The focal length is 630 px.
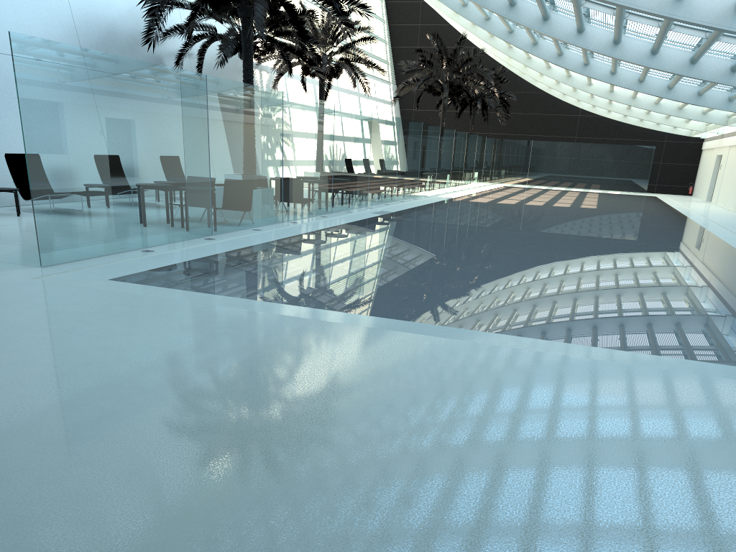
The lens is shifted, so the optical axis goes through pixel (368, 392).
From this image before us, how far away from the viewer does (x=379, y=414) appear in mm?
4118

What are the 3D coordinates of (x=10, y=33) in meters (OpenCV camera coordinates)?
(-4.02, -4.04, 7.04)

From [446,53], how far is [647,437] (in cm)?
2944

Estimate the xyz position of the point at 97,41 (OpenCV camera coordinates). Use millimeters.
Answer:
(-7276, -9445, 16849)

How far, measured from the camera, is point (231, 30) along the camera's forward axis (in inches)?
707

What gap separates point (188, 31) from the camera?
47.8 feet

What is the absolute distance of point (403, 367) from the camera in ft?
16.5

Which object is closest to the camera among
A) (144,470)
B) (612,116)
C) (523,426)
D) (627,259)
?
(144,470)

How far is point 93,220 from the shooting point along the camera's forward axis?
28.4 feet

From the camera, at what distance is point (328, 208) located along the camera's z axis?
16249mm

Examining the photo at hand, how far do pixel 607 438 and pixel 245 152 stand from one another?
10238 mm

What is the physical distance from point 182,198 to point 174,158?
2.09ft

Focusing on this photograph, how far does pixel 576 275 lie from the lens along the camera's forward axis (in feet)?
32.0

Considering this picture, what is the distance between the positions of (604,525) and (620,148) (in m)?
39.8

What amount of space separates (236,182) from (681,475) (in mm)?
10435

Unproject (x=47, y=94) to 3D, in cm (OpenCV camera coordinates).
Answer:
(-390, -363, 764)

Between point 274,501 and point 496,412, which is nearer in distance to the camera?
point 274,501

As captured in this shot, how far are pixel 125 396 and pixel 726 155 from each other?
33.0m

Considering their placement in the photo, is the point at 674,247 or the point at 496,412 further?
the point at 674,247

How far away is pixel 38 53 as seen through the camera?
742 cm

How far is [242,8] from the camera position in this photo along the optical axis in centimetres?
1314

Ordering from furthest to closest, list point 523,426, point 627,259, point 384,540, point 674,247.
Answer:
point 674,247 → point 627,259 → point 523,426 → point 384,540

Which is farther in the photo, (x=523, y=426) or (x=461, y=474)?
(x=523, y=426)
